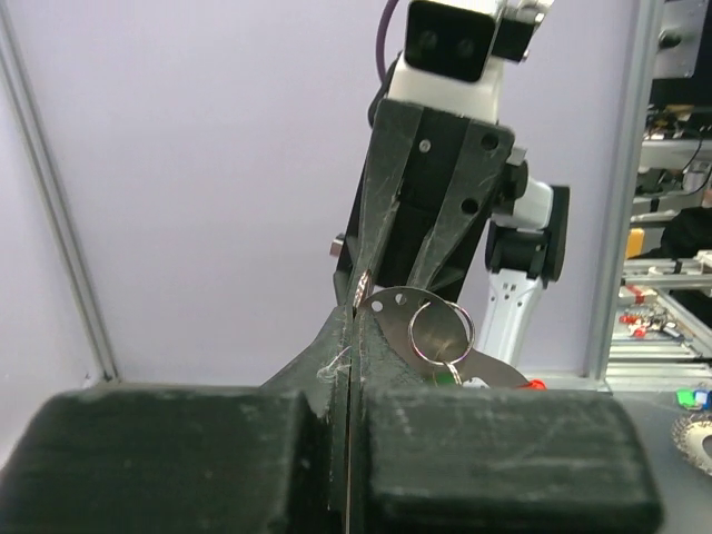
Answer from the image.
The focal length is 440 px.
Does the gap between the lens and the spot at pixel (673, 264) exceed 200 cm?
no
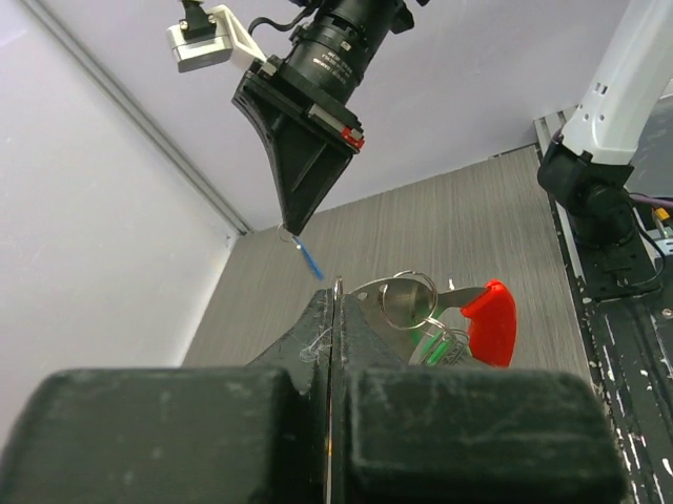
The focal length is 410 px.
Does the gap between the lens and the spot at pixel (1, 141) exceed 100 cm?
no
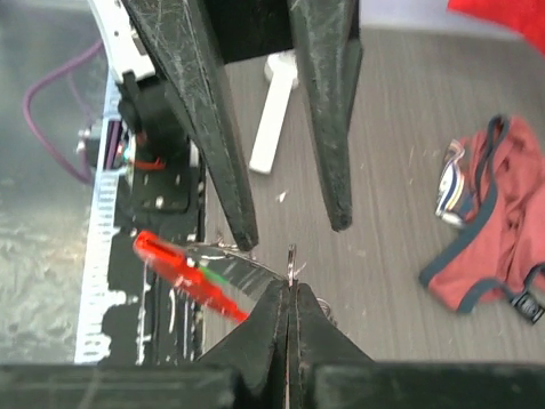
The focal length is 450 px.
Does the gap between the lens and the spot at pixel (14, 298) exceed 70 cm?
no
